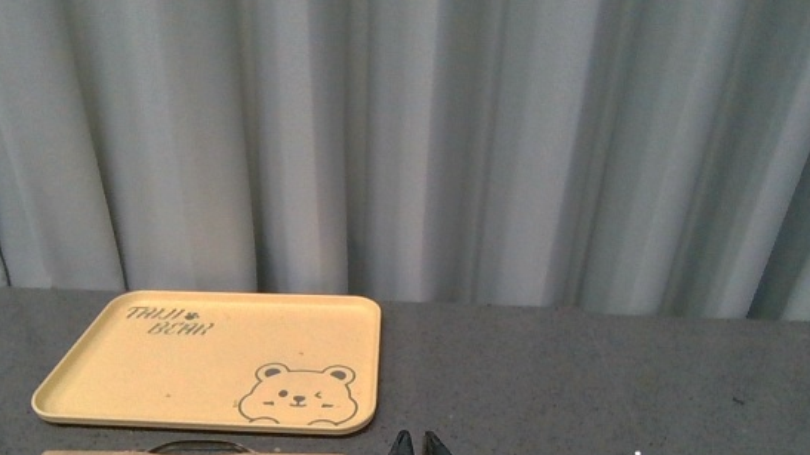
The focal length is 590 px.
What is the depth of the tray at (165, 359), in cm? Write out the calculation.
Real span ≈ 31.4 cm
Edges: (64, 357), (376, 366)
Span in pixels = √((376 - 64)² + (366 - 357)²) = 312 px
Distance from the camera = focal length × real span / span in pixels = 590 × 31.4 / 312 = 59.4 cm
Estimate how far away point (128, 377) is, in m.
0.579
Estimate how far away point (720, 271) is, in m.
0.677
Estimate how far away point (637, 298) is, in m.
0.682
